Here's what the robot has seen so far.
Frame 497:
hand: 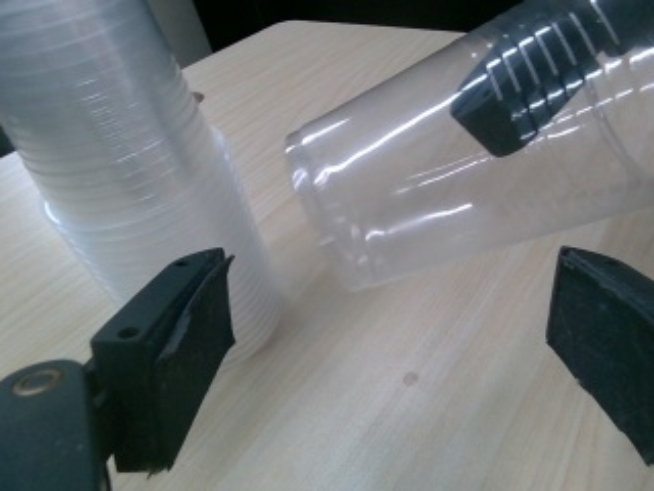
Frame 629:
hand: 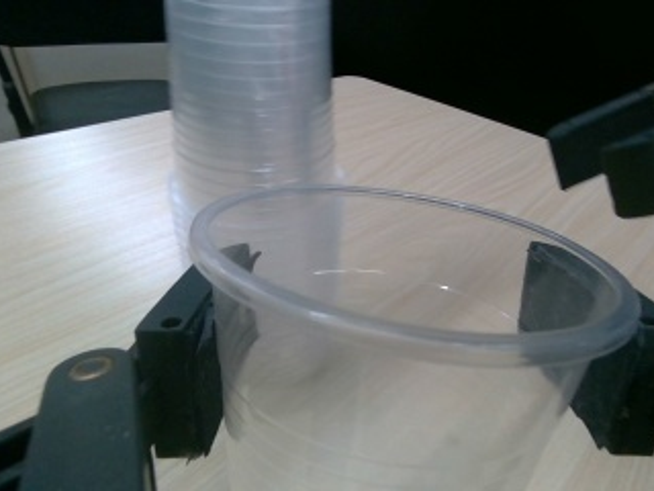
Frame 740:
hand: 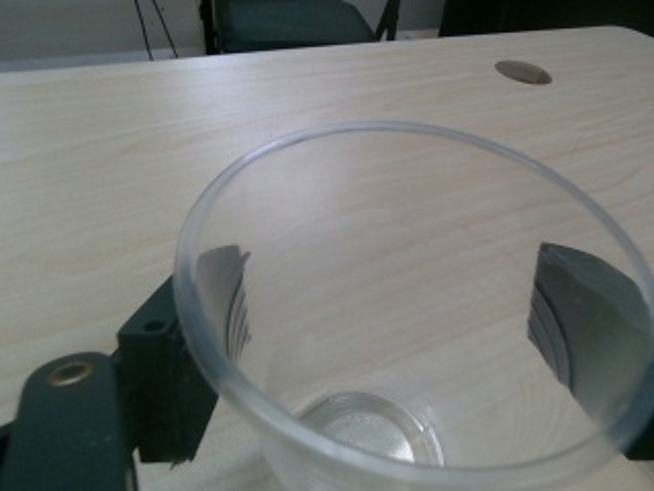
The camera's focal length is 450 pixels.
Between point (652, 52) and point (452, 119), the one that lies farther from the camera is point (652, 52).
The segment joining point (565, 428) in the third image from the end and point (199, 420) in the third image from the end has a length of 14.9 cm.
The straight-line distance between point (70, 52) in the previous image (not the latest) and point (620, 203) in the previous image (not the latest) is 150.2 cm.
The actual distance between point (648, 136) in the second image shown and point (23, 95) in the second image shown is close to 151.1 cm.
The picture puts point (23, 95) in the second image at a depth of 125.1 cm.
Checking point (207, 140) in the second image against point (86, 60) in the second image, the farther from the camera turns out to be point (86, 60) in the second image.
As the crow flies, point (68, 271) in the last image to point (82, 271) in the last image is 0.5 cm.
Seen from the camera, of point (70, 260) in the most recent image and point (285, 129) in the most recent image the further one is point (285, 129) in the most recent image.
